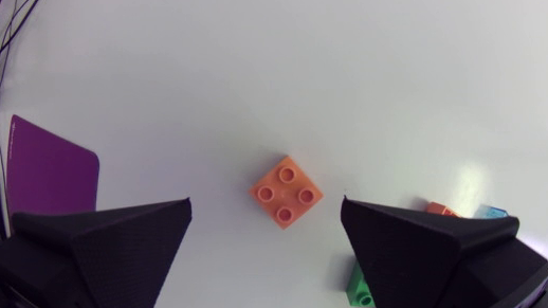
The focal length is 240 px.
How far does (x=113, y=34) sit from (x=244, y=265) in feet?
0.76

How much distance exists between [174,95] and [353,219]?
0.14 meters

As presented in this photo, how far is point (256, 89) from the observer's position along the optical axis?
15.6 centimetres

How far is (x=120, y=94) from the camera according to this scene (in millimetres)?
167

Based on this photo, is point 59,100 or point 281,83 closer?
point 281,83

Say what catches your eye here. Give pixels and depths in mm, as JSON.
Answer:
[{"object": "small orange brick", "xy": [288, 191], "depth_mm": 135}]

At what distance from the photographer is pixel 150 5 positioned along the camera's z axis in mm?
166

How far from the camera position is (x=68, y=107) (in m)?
0.17

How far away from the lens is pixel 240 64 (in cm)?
15.7

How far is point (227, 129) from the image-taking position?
15.8cm

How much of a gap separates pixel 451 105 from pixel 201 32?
19.8cm

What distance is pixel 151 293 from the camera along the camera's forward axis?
71 mm

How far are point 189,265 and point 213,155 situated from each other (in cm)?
8.7

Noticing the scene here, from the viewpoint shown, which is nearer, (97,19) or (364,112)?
(364,112)

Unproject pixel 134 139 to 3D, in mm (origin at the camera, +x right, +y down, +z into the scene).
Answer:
(-108, -11, 165)

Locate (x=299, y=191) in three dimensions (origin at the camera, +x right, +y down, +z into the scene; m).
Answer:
(0.014, 0.020, 0.131)

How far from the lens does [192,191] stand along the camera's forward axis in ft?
0.53

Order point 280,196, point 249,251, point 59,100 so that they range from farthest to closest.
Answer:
point 59,100 > point 249,251 > point 280,196
